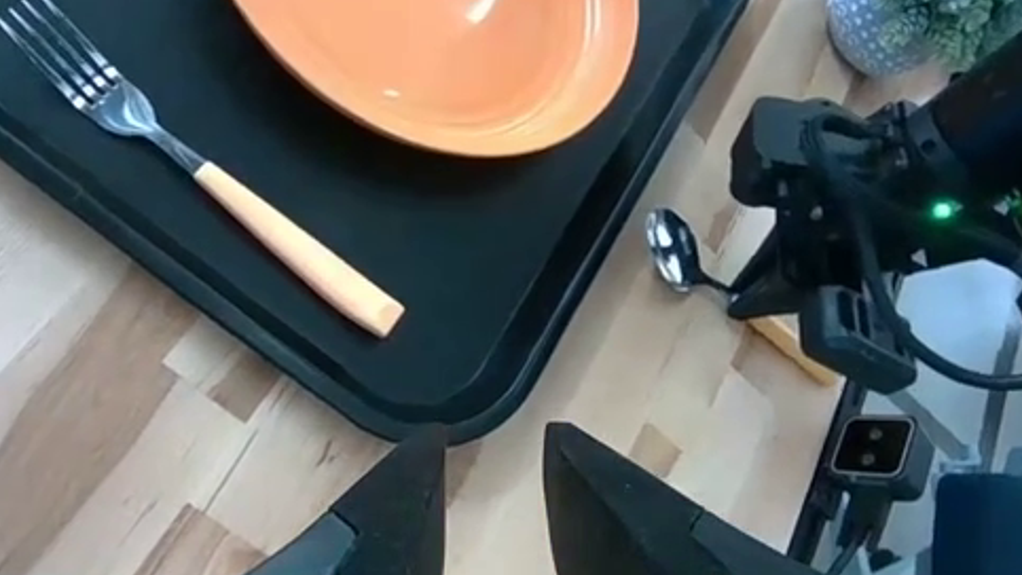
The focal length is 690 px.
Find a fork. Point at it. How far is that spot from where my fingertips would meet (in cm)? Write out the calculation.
Where the fingertips would meet: pixel (504, 458), depth ≈ 11.0 cm
Fork: pixel (43, 32), depth ≈ 29.1 cm
Ahead = object depth - fingertip depth = 29.1 - 11.0 = 18.1 cm
Right of the fingertips ≈ -18.0 cm
Down from the fingertips ≈ -15.0 cm
Distance = √(ahead² + right² + down²) = √(18.1² + (-18.0)² + (-15.0)²) = 29.6 cm
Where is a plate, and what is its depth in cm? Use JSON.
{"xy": [462, 45], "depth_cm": 37.8}
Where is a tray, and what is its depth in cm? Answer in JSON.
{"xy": [481, 235], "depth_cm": 36.6}
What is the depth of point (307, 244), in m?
0.312
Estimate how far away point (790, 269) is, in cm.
36.0
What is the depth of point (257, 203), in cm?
30.5
